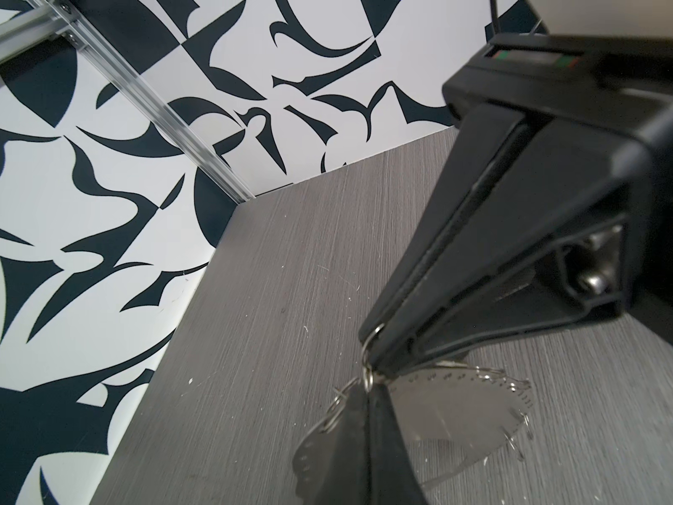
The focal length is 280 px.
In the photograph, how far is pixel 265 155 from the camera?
2.328 ft

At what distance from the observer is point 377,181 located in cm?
51.1

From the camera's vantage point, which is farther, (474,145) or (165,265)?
(165,265)

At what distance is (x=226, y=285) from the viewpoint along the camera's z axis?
572 mm

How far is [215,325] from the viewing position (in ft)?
1.688

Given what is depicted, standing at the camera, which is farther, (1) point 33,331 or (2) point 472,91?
(1) point 33,331

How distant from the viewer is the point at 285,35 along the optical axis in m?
0.501

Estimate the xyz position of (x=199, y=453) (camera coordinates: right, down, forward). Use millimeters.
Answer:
(-169, 235, 380)

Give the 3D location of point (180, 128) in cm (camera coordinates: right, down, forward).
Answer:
(-35.3, -26.5, 67.4)

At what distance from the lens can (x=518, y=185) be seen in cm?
6.2

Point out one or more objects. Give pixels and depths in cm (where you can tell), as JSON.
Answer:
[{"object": "worktop", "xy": [258, 350], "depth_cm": 42.8}, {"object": "key ring", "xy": [367, 376]}]

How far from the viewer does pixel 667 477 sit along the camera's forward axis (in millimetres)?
168

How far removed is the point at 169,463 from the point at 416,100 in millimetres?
675

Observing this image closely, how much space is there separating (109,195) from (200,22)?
1.103ft

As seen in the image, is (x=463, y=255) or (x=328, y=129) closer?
(x=463, y=255)

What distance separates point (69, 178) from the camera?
51.4 cm

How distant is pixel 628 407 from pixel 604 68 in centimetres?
25.2

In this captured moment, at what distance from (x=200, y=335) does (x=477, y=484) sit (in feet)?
1.511
